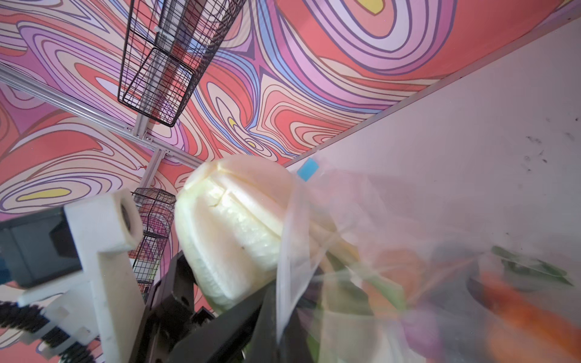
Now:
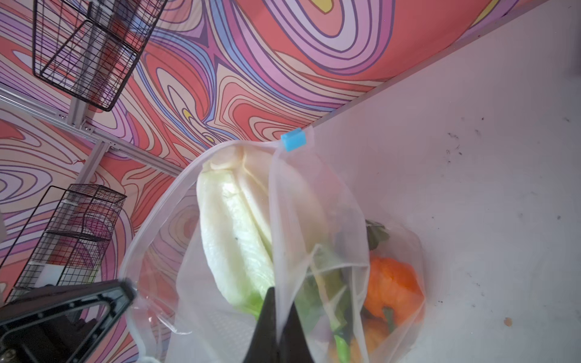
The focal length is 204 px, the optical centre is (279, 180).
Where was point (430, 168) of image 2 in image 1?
[504, 177]
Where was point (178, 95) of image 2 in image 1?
[225, 105]
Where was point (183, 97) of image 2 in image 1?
[229, 107]
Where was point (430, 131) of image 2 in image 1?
[503, 134]
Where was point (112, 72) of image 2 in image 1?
[170, 89]
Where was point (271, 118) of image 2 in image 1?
[312, 122]
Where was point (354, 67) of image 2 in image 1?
[404, 67]
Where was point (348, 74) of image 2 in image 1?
[397, 74]
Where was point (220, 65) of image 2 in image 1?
[264, 75]
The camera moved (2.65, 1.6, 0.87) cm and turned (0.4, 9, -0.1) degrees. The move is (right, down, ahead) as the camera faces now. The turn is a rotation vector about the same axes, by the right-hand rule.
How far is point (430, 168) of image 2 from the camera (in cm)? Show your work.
Match in image 1: (504, 177)
Lens distortion: small
With the camera's turn undone = (504, 177) rotated by (-0.4, -9, 0.1) degrees = (443, 179)
Shift in x = 443 − 430 = 13 px
Pixels from centre = 443 − 279 = 164 px
Depth = (focal length × move right − pixels from centre × move ahead) ÷ shift = (204 × 2.65 − 164 × 0.87) ÷ 13 = (540.6 − 142.68) ÷ 13 = 397.92 ÷ 13 = 30.6 cm
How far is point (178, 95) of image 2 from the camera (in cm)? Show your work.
Match in image 1: (225, 105)
Lens distortion: small
With the camera's turn undone = (225, 105) rotated by (-0.4, -9, 0.1) degrees = (189, 102)
Shift in x = 189 − 178 = 11 px
Pixels from centre = 189 − 279 = -90 px
Depth = (focal length × move right − pixels from centre × move ahead) ÷ shift = (204 × 2.65 − (-90) × 0.87) ÷ 11 = (540.6 − (-78.3)) ÷ 11 = 618.9 ÷ 11 = 56.3 cm
